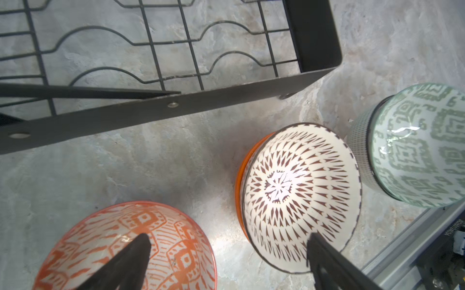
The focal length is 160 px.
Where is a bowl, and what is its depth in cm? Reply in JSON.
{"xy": [301, 188], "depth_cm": 18.0}
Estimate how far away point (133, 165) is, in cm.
16.9
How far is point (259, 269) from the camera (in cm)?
19.3
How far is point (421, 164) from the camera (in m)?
0.187
